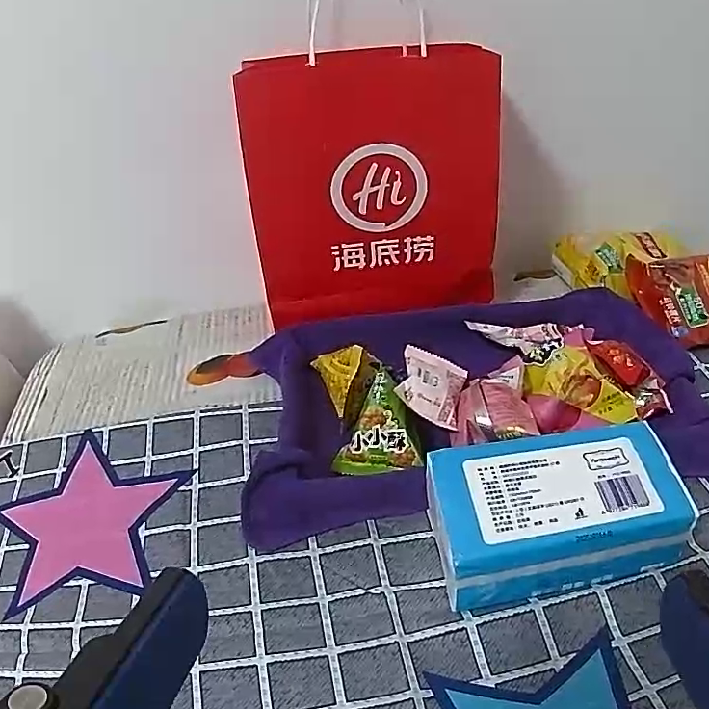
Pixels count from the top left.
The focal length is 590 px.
Which horizontal direction in the frame leads the purple cloth at pixel (291, 496) to the blue box at pixel (527, 517)?

Right.

Direction check: does moving the blue box at pixel (527, 517) to the red paper bag at pixel (366, 152) mean going left or right in the image?

Left.

To reach the pink paper star, does the red paper bag at pixel (366, 152) need to go left or right, judging by the image?

Left.

Is the blue box at pixel (527, 517) wider than what fits between fingers that open to 200 millimeters? (Y/N)

N.

On screen, relative to the pink paper star, is the red paper bag at pixel (366, 152) up or down?

Up.

Looking at the picture, is the blue box at pixel (527, 517) down or up from the red paper bag at pixel (366, 152)? Just say which.

Down.

